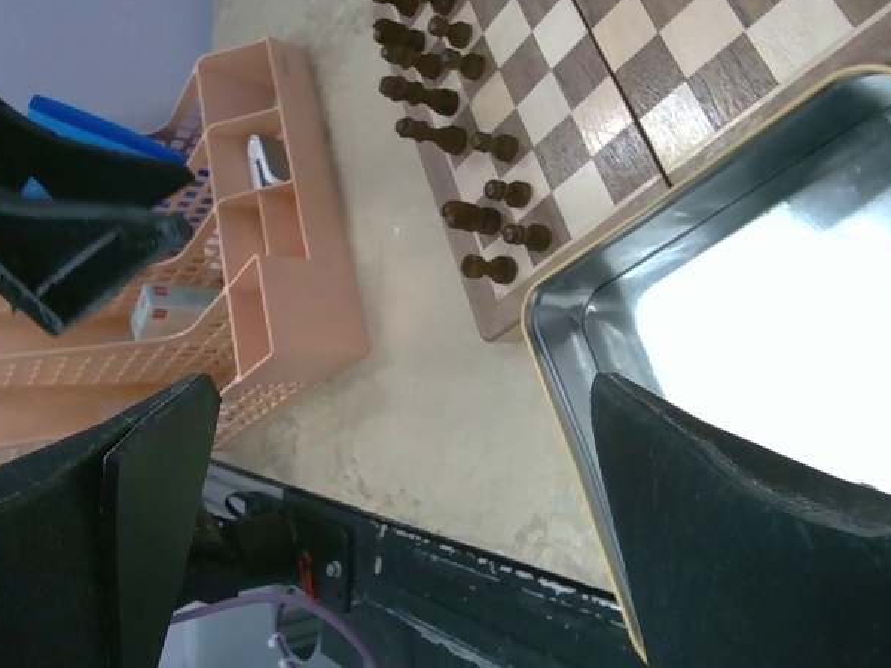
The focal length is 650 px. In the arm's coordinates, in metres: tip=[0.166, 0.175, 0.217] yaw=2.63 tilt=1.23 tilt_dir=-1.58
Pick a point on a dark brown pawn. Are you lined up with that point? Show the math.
Dark brown pawn: at (500, 270)
Spot straight below the gripper: (794, 380)
Error right in the picture ≈ -0.140 m
Error up in the picture ≈ 0.062 m
Picture right, in the arm's axes = (cos(yaw), sin(yaw)) = (cos(2.63), sin(2.63)) = (-0.872, 0.490)
Picture up, in the arm's axes = (-sin(yaw), cos(yaw)) = (-0.490, -0.872)
Move = error right × picture right + error up × picture up = -0.140 × (-0.872, 0.490) + 0.062 × (-0.490, -0.872) = (0.092, -0.123) m
Target = tip + move = (0.166, 0.175) + (0.092, -0.123) = (0.258, 0.052) m
Distance to move = √(0.092² + (-0.123)²) = 0.154 m
Lined up (within 0.02 m)? 0.154 ≥ 0.02, so no
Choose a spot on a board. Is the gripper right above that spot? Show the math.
Board: at (649, 49)
Spot straight below the gripper: (794, 380)
Error right in the picture ≈ -0.047 m
Error up in the picture ≈ 0.158 m
Picture right, in the arm's axes = (cos(yaw), sin(yaw)) = (cos(2.63), sin(2.63)) = (-0.872, 0.490)
Picture up, in the arm's axes = (-sin(yaw), cos(yaw)) = (-0.490, -0.872)
Move = error right × picture right + error up × picture up = -0.047 × (-0.872, 0.490) + 0.158 × (-0.490, -0.872) = (-0.036, -0.161) m
Target = tip + move = (0.166, 0.175) + (-0.036, -0.161) = (0.130, 0.014) m
Distance to move = √((-0.036)² + (-0.161)²) = 0.165 m
Lined up (within 0.02 m)? 0.165 ≥ 0.02, so no
